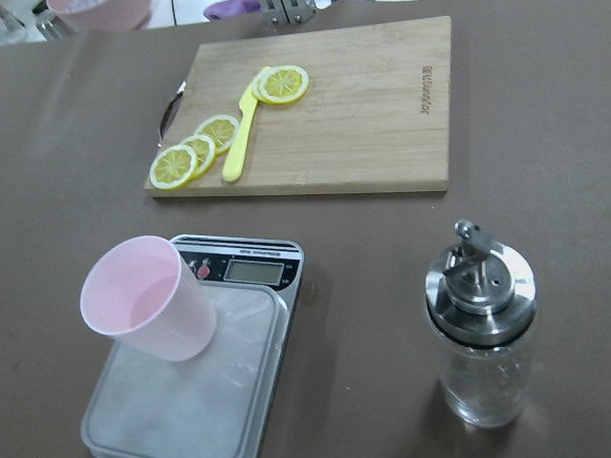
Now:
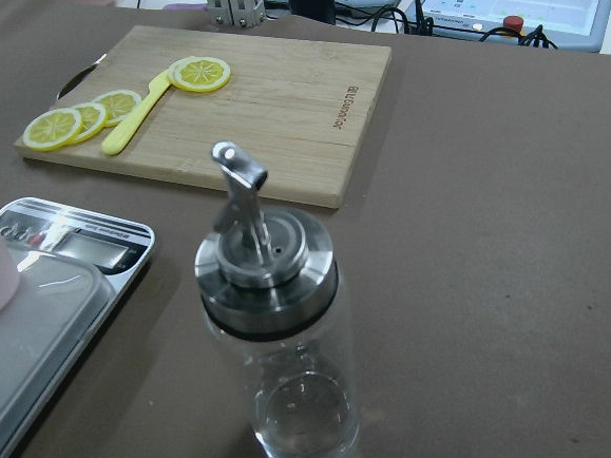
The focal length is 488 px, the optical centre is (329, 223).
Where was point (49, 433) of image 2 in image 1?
[275, 425]
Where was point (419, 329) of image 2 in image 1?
[552, 287]
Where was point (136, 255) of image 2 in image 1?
[293, 269]
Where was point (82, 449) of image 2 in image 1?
[307, 432]
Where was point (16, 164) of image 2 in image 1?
[149, 204]
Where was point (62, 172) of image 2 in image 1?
[192, 204]
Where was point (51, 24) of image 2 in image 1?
[118, 59]
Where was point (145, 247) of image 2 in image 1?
[297, 261]
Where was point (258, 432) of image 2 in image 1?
[460, 401]
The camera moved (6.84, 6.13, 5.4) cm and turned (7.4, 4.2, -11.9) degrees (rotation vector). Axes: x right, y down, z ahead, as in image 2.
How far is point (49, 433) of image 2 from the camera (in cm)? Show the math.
Match in image 1: (275, 425)
Lens distortion: small
Without the rotation = (275, 425) rotated by (-7.4, -4.2, 11.9) degrees = (183, 486)
Disparity in x = 183 - 49 = 134 px
Pixels from centre = 183 - 329 = -146 px
Depth = (focal length * move right - pixels from centre * move ahead) / disparity = (488 * 6.84 - (-146) * 5.4) / 134 = (3337.92 - (-788.4)) / 134 = 4126.32 / 134 = 30.8 cm
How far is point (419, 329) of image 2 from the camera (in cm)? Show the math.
Match in image 1: (552, 287)
Lens distortion: small
Without the rotation = (552, 287) rotated by (-7.4, -4.2, 11.9) degrees = (492, 391)
Disparity in x = 492 - 419 = 73 px
Pixels from centre = 492 - 329 = 163 px
Depth = (focal length * move right - pixels from centre * move ahead) / disparity = (488 * 6.84 - 163 * 5.4) / 73 = (3337.92 - 880.2) / 73 = 2457.72 / 73 = 33.7 cm
